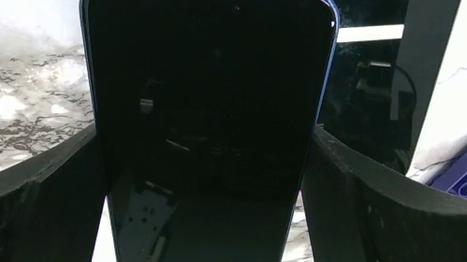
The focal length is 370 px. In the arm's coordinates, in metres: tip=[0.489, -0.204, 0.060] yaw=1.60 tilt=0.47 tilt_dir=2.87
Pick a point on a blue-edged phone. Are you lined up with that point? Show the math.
Blue-edged phone: pixel (211, 58)
Where the gripper would land: (205, 126)
Gap right in the image ≈ -0.001 m
Gap up in the image ≈ 0.040 m
Image right, in the arm's axes = (cos(yaw), sin(yaw)) = (cos(1.60), sin(1.60)) = (-0.029, 1.000)
Image up, in the arm's axes = (-sin(yaw), cos(yaw)) = (-1.000, -0.029)
Move = gap right × image right + gap up × image up = -0.001 × (-0.029, 1.000) + 0.040 × (-1.000, -0.029) = (-0.040, -0.002) m
New position = tip + move = (0.489, -0.204) + (-0.040, -0.002) = (0.449, -0.206) m
Length of the move = √((-0.040)² + (-0.002)²) = 0.040 m
Lined up (within 0.02 m)? 0.040 ≥ 0.02, so no
